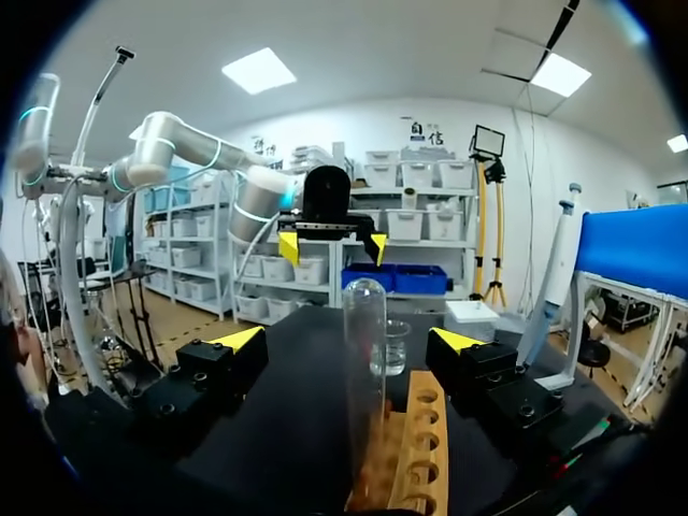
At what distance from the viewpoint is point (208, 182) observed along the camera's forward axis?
220.9 centimetres

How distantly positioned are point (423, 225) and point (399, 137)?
1112 millimetres

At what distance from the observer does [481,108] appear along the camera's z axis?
1912mm

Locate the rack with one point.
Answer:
[414, 450]

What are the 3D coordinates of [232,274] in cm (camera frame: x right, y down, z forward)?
(-123.4, 25.3, 219.3)

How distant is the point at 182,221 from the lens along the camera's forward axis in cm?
237.4

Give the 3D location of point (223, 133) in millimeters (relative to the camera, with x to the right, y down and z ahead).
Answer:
(-1953, -1823, 2801)

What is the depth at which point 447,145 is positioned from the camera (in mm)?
2063

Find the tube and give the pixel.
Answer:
[363, 375]

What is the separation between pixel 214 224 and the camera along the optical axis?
7.560ft

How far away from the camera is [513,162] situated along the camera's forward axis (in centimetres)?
187.1

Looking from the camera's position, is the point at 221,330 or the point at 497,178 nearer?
the point at 497,178

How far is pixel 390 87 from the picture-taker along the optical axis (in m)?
1.987

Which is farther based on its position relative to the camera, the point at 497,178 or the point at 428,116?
the point at 428,116

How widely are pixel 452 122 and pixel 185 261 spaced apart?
3762mm

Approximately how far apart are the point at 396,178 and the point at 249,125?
232.0 cm

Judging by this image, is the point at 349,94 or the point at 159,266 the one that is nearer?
the point at 349,94

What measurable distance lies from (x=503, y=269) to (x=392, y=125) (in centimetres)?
195.7

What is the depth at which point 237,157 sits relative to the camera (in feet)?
2.110
